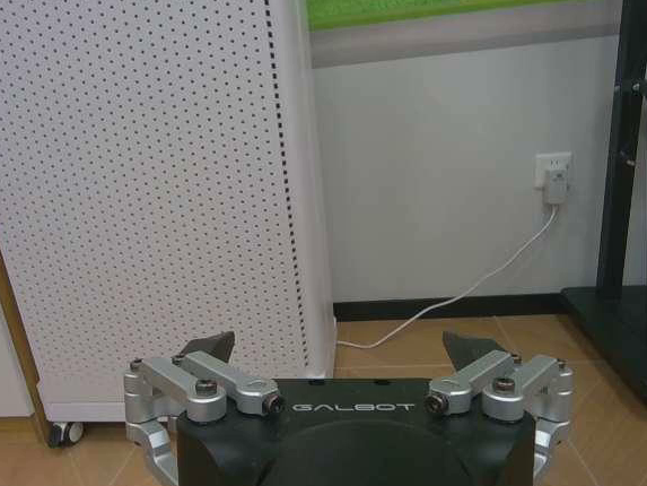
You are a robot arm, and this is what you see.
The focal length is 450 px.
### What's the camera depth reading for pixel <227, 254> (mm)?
Around 727 mm.

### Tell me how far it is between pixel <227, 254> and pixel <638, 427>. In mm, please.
Around 791 mm.

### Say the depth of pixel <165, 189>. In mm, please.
Around 703 mm.

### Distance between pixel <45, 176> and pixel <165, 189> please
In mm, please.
Around 205 mm.

